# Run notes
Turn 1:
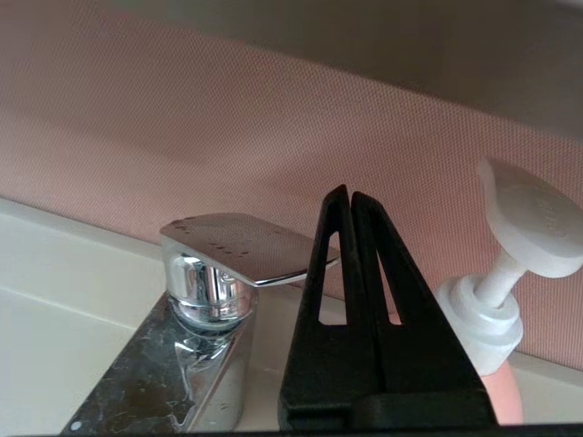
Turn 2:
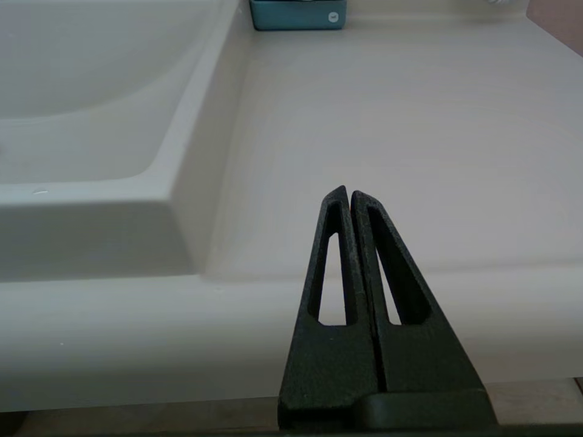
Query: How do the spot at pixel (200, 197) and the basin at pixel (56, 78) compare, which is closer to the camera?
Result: The spot at pixel (200, 197).
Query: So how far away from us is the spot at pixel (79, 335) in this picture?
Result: Roughly 191 millimetres.
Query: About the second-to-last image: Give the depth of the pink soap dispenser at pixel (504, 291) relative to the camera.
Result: Roughly 124 millimetres.
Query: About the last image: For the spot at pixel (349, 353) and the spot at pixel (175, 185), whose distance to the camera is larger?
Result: The spot at pixel (175, 185).
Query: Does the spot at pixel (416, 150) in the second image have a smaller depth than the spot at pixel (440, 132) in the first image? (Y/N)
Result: N.
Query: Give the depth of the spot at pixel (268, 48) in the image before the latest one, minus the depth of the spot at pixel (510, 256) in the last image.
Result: -28 millimetres.
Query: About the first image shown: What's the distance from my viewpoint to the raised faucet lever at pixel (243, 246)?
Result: Roughly 170 millimetres.
